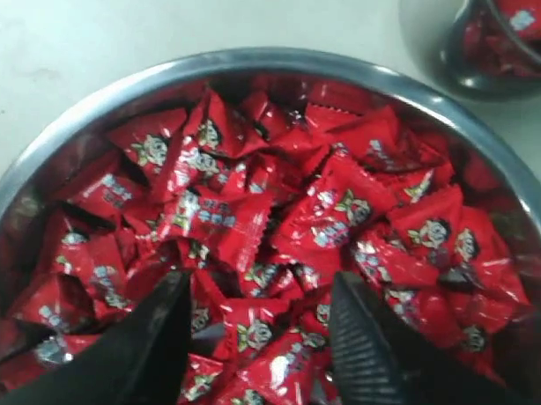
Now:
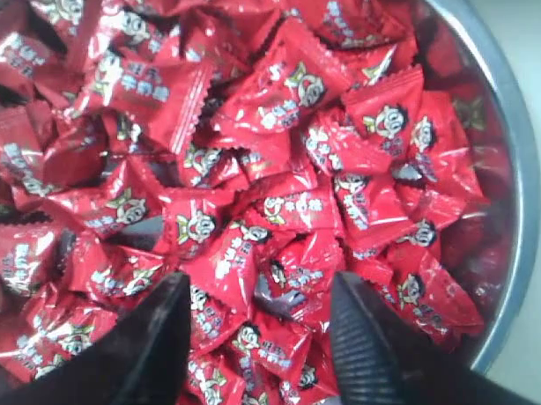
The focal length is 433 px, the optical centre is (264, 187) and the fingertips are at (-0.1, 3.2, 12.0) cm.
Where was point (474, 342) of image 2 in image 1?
out of view
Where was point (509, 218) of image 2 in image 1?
out of view
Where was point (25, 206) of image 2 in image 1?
[103, 317]
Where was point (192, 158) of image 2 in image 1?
[253, 273]
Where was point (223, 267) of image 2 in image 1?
[280, 372]
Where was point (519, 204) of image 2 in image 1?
out of view
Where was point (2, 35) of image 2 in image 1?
[99, 176]
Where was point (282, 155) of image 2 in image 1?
[333, 268]
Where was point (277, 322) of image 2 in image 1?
out of view
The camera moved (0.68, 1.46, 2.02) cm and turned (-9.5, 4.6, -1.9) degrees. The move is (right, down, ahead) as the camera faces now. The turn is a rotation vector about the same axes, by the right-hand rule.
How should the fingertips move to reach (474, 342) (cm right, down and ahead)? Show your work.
In image 1: out of view, so can't triangulate
Depth ≈ 16.2 cm
Right of the camera = (x − centre x) × depth / focal length = (474 − 264) × 16.2 / 433 = 7.9 cm
Down from the camera = (y − centre y) × depth / focal length = (342 − 187) × 16.2 / 433 = 5.8 cm
From the fingertips = (right, down, depth) − fingertips = (7.9, 5.8, 16.2) − (-0.1, 3.2, 12.0) = (8.0, 2.6, 4.2) cm
Between the fingers? no
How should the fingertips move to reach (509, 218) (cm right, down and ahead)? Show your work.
In image 1: out of view, so can't triangulate
Depth ≈ 14.9 cm
Right of the camera = (x − centre x) × depth / focal length = (509 − 264) × 14.9 / 433 = 8.4 cm
Down from the camera = (y − centre y) × depth / focal length = (218 − 187) × 14.9 / 433 = 1.1 cm
From the fingertips = (right, down, depth) − fingertips = (8.4, 1.1, 14.9) − (-0.1, 3.2, 12.0) = (8.5, -2.1, 2.9) cm
Between the fingers? no
